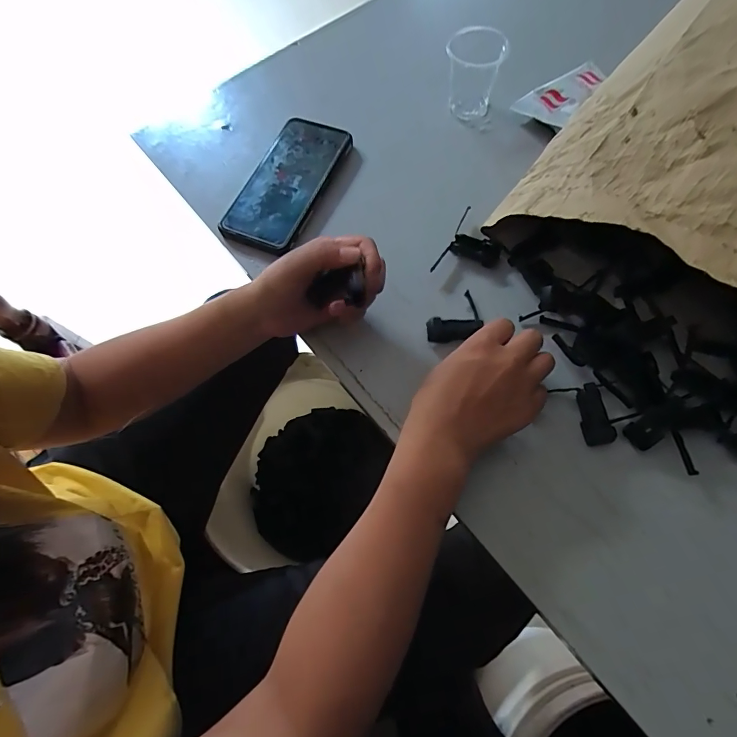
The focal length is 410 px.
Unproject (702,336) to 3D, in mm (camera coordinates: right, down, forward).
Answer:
(278, -26, 341)

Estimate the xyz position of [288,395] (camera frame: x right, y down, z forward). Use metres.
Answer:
(-0.141, 0.048, 0.728)

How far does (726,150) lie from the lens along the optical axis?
31.5 centimetres

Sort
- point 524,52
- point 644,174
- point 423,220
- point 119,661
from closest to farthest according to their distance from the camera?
point 119,661 < point 644,174 < point 423,220 < point 524,52

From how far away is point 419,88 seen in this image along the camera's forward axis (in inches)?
37.76

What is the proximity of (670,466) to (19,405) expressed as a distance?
19.42 inches

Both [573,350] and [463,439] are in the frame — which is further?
[573,350]

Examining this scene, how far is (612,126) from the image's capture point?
13.87 inches

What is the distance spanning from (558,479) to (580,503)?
0.079 feet

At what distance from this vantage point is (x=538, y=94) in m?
0.47

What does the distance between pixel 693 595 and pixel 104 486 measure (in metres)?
0.53

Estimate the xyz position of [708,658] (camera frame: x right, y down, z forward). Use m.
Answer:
(0.231, 0.197, 0.279)

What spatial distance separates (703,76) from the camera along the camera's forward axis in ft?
1.12

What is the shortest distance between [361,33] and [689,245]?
2.058ft

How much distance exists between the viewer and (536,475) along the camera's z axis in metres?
0.33

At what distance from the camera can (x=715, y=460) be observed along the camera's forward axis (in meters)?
0.32

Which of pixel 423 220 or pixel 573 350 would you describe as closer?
pixel 573 350

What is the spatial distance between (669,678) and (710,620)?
0.05m

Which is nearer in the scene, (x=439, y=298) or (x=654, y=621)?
(x=654, y=621)

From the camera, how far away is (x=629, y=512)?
0.32 meters

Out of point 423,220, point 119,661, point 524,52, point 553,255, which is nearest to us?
point 119,661

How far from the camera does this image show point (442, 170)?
0.48 metres

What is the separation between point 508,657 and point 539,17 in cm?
129.9
